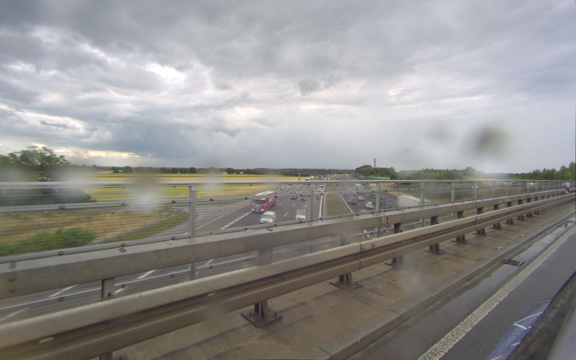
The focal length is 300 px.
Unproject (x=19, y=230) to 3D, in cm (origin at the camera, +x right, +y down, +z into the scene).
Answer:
(-4076, 805, 4596)

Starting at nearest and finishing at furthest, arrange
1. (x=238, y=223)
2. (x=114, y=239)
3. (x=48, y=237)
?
(x=48, y=237), (x=114, y=239), (x=238, y=223)

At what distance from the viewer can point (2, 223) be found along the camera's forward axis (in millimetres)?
48176

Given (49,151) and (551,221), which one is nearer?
(551,221)

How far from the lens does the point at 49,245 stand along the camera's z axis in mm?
30209

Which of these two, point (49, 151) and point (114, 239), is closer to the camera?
point (114, 239)

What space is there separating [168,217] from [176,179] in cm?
5579

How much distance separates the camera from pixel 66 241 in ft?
107

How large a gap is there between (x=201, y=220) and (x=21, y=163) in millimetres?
47292

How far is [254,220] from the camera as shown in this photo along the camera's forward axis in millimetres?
53624

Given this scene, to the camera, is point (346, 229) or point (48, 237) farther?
point (346, 229)

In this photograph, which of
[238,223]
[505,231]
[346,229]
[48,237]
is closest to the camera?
[505,231]

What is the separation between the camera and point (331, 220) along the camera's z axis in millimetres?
50830

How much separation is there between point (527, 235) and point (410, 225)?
9.40 feet

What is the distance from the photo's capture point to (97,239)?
3745cm

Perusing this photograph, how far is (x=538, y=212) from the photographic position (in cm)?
1140

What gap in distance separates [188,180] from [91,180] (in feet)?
3.20

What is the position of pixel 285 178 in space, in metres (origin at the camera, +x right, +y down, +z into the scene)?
(0.02, 0.04, 4.46)

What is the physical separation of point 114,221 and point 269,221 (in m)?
29.0

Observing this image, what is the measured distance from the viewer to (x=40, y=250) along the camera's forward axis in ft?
96.5

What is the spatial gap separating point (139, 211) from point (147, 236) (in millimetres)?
26964

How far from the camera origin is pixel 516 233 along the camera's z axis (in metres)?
7.27

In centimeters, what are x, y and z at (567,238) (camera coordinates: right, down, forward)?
(680, 144, 714)
